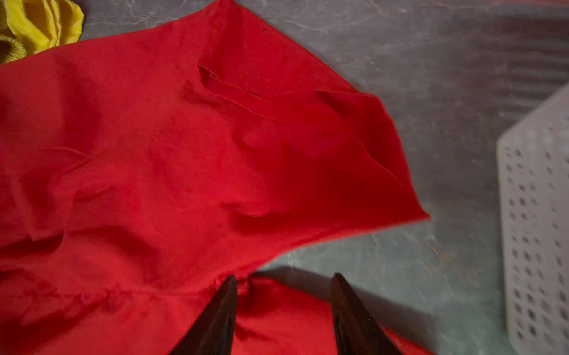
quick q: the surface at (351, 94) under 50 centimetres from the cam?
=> yes
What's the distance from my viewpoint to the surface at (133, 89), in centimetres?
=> 22.9 centimetres
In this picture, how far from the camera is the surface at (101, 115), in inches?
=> 8.7 inches
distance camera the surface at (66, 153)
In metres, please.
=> 0.202 metres
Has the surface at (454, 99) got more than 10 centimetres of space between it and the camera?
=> yes
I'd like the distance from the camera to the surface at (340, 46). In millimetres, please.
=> 246 millimetres
